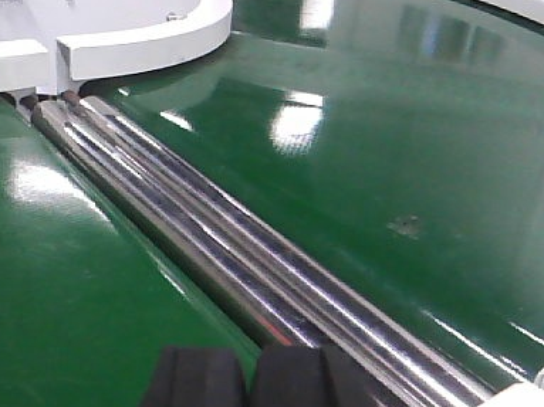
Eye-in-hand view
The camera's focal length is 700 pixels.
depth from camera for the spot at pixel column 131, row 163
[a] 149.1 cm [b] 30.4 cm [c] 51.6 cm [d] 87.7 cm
[c]
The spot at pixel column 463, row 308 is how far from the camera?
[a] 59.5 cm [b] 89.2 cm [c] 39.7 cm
[c]
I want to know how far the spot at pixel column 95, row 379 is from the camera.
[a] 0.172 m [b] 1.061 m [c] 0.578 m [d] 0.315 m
[d]
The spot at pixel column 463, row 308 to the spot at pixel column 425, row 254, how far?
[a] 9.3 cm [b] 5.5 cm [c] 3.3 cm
[b]
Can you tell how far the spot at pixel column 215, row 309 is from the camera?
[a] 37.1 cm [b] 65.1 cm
[a]
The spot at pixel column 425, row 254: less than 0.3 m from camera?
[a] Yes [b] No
[b]
